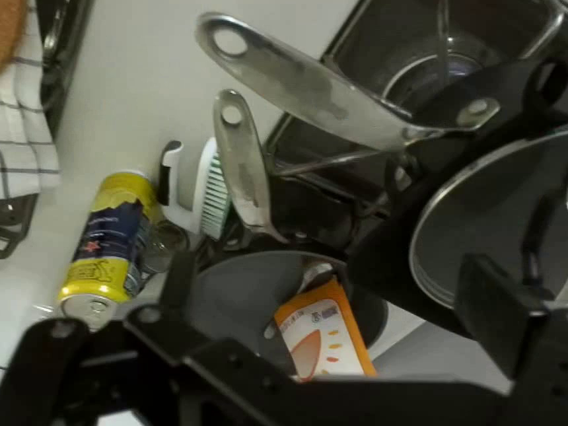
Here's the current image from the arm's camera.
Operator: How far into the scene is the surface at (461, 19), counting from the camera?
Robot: 36.7 centimeters.
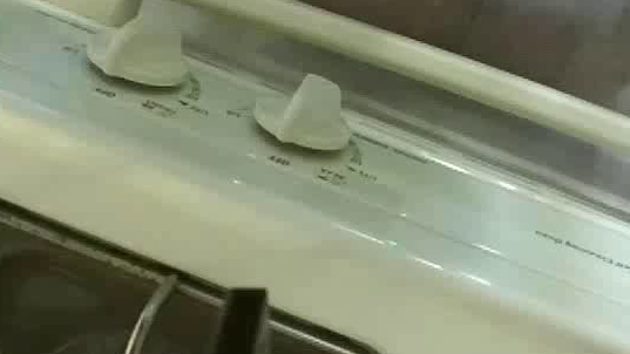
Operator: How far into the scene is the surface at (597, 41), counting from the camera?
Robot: 122.4 centimeters.
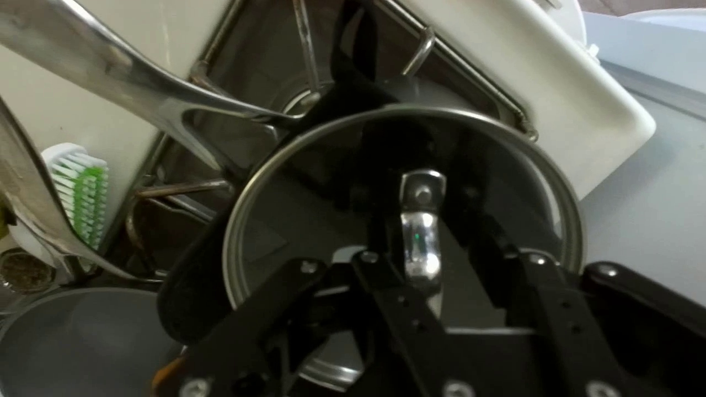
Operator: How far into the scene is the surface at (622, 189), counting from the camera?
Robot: 33.8 centimeters.
